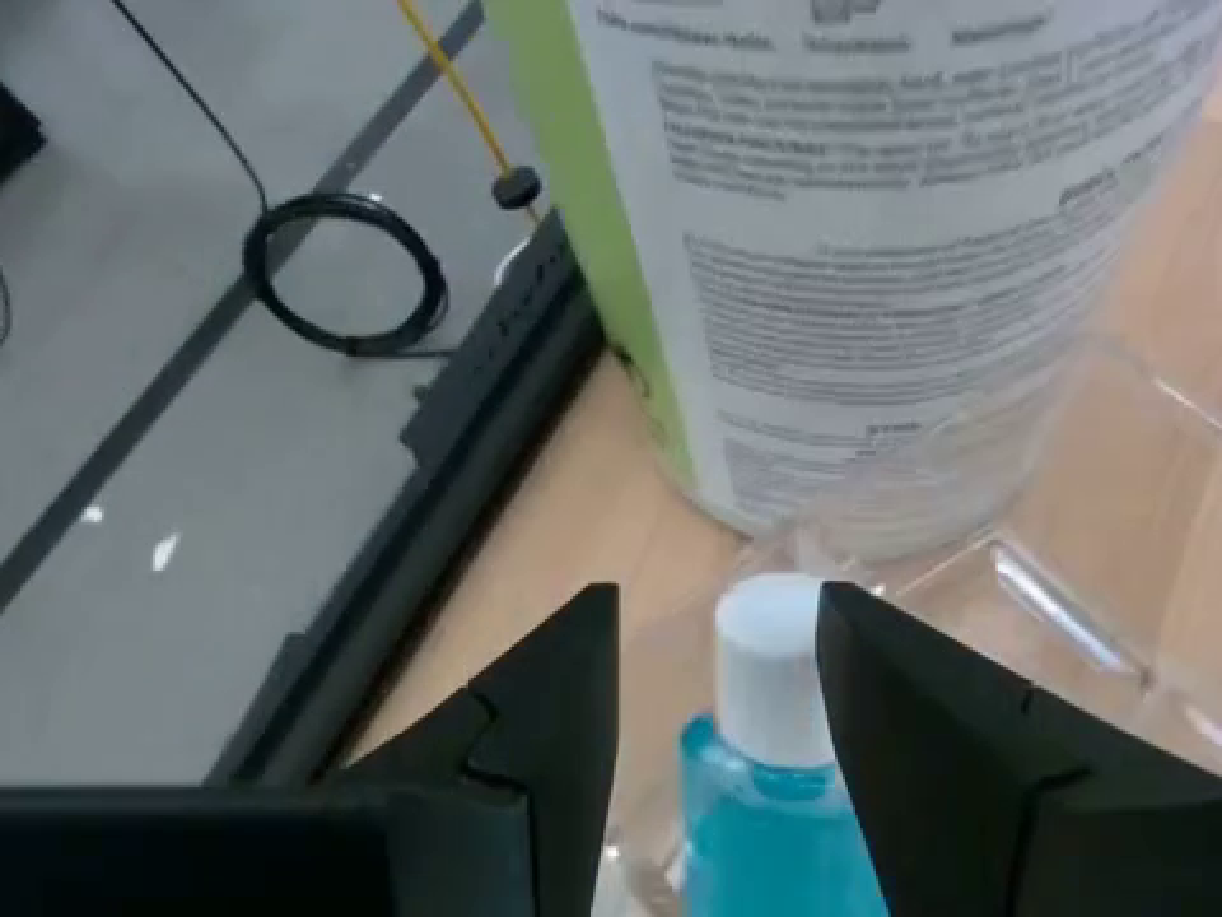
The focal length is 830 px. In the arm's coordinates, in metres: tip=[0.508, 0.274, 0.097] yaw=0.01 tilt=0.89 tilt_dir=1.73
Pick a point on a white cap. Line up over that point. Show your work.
White cap: at (770, 691)
Going straight down, the gripper lands at: (722, 636)
Gap right in the picture ≈ 0.006 m
Gap up in the picture ≈ -0.007 m
Picture right, in the arm's axes = (cos(yaw), sin(yaw)) = (cos(0.01), sin(0.01)) = (1.000, 0.010)
Picture up, in the arm's axes = (-sin(yaw), cos(yaw)) = (-0.010, 1.000)
Move = gap right * picture right + gap up * picture up = 0.006 * (1.000, 0.010) + (-0.007) * (-0.010, 1.000) = (0.006, -0.007) m
Target = tip + move = (0.508, 0.274) + (0.006, -0.007) = (0.514, 0.267) m
Distance to move = sqrt(0.006^2 + (-0.007)^2) = 0.009 m
Lined up before moving (within 0.02 m)? 0.009 < 0.02, so yes
